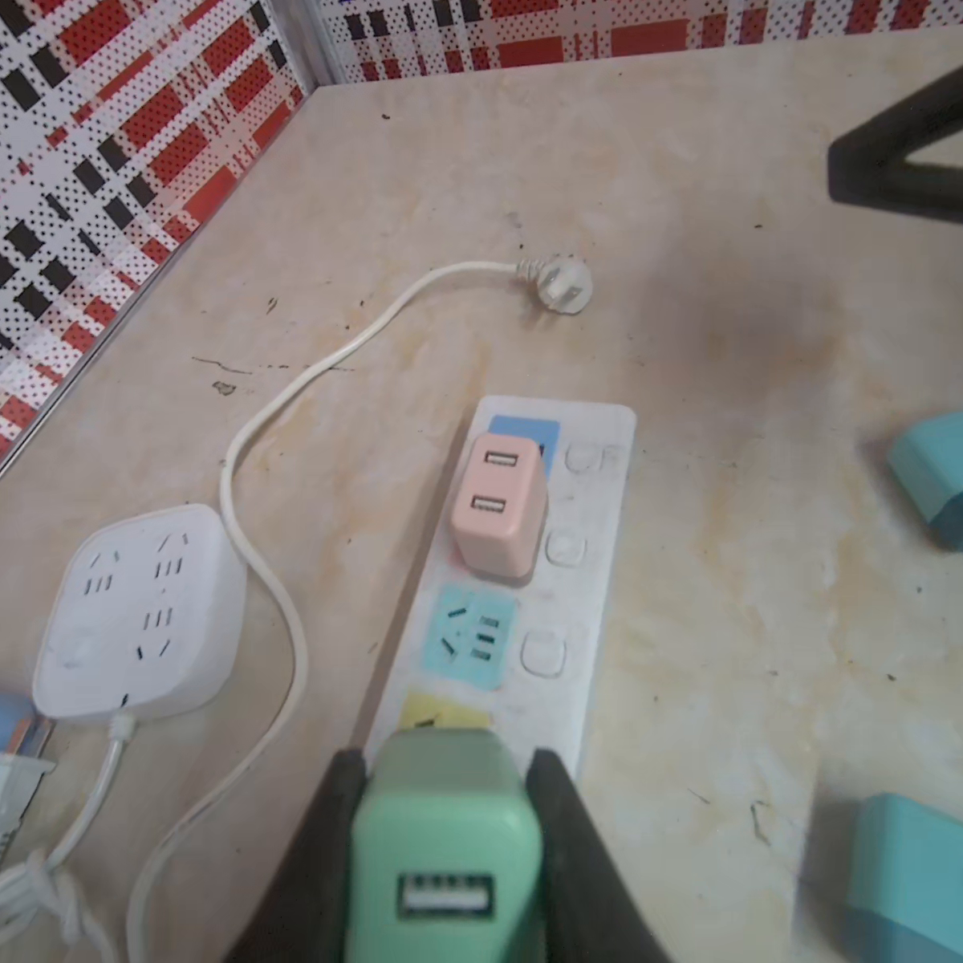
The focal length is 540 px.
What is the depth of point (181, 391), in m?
0.396
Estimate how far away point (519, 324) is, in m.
0.336
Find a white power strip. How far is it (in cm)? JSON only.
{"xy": [581, 599], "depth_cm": 21.2}
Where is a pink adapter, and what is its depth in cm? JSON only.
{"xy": [497, 503], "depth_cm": 19.2}
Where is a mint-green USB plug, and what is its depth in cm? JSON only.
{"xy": [444, 840], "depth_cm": 6.9}
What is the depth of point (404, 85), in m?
0.541
